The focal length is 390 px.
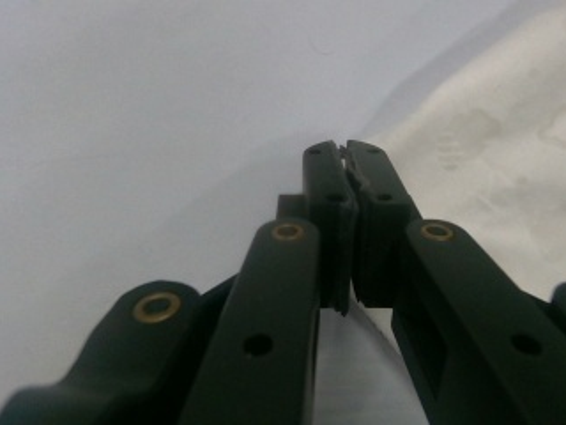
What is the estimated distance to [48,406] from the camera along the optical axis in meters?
0.047

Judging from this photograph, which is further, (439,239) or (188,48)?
(188,48)

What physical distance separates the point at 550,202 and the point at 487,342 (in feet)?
0.238

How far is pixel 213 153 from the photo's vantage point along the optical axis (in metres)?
0.112

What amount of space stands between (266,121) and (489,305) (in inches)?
3.14

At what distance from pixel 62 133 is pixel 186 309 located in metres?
0.075

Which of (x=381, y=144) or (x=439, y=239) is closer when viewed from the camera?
(x=439, y=239)

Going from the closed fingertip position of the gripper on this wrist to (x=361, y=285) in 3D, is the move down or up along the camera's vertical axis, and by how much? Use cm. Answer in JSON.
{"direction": "down", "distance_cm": 2.1}

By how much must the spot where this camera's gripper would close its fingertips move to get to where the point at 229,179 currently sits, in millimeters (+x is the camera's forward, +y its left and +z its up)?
(4, 29, 5)

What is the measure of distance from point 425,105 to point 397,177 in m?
0.036

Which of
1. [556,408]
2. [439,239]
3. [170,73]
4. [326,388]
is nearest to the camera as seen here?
[556,408]

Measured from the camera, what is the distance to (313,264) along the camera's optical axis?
0.071 meters

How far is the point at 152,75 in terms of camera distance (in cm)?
11.8

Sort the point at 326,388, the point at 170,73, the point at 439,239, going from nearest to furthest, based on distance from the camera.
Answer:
the point at 439,239 < the point at 326,388 < the point at 170,73

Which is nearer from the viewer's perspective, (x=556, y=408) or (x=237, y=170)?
(x=556, y=408)

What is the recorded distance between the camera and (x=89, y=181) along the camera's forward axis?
10.8 centimetres

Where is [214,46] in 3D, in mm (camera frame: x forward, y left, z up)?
(121, 21, 51)

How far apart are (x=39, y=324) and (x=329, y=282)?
0.234 feet

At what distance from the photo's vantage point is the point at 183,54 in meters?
0.120

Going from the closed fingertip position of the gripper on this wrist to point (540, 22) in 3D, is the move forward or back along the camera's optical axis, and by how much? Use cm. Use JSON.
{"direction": "forward", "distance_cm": 1.8}

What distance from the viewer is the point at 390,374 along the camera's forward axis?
99 millimetres

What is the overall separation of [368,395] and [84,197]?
0.092 m

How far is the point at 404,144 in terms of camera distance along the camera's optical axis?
0.348ft

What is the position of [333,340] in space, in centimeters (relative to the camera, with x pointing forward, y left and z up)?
(10.1, -1.4, -3.4)

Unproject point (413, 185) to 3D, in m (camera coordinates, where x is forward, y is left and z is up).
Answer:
(0.104, -0.036, 0.008)

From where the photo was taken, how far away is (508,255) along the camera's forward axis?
10.0cm

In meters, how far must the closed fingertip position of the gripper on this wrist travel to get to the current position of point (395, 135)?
0.026
